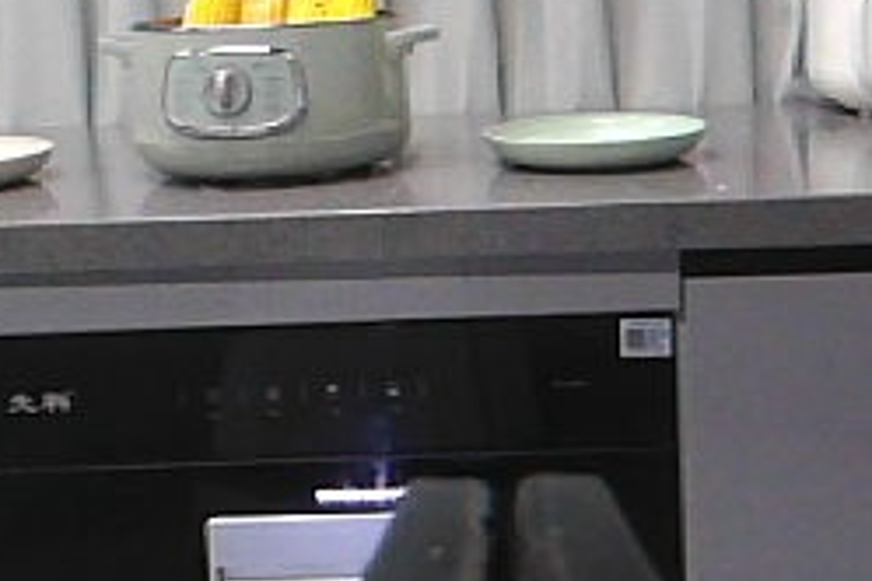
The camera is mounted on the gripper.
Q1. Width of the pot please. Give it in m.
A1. About 0.12 metres

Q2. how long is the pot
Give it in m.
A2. About 0.24 metres

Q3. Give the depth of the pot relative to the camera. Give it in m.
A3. About 1.42 metres

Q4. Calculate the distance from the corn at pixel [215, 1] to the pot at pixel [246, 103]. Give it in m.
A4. About 0.19 metres

